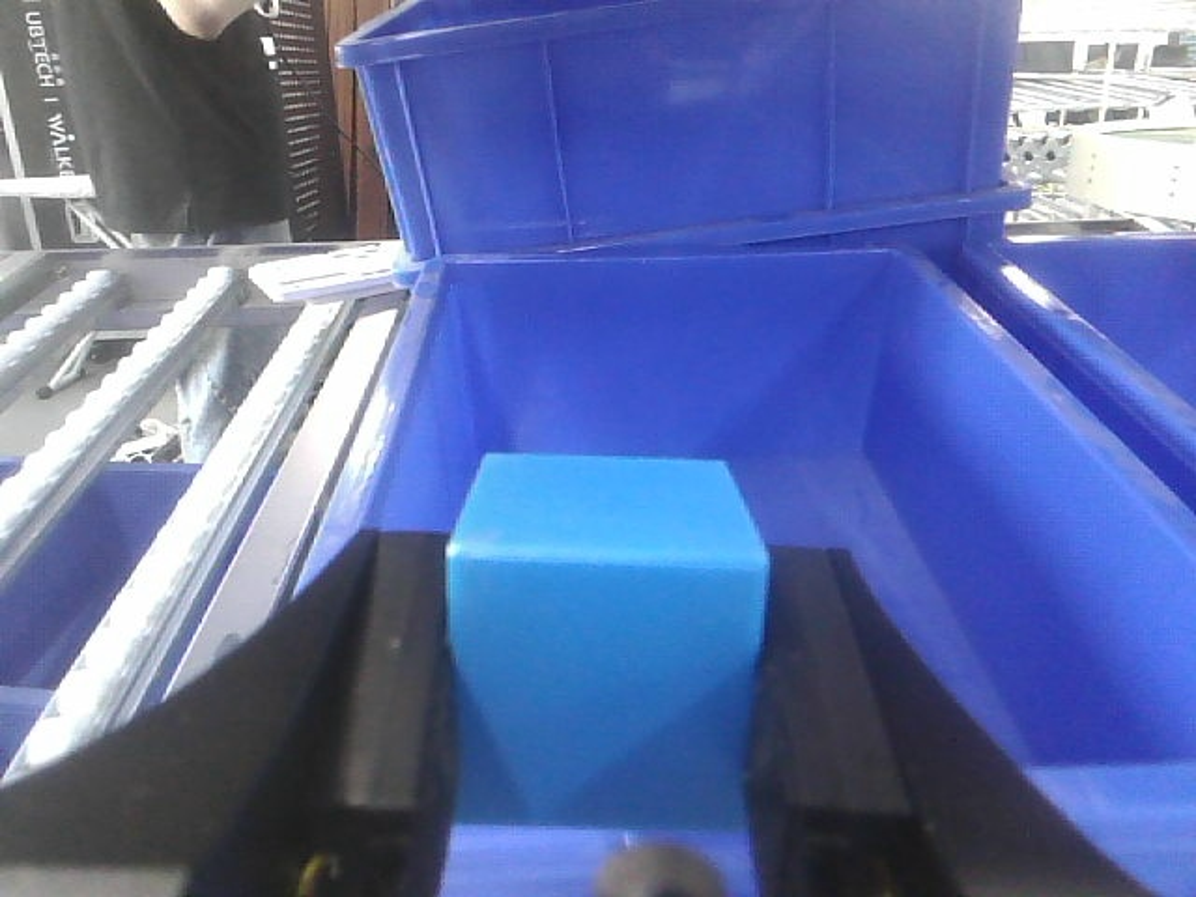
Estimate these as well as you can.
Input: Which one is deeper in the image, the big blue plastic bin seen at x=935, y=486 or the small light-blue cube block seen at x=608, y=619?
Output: It's the big blue plastic bin.
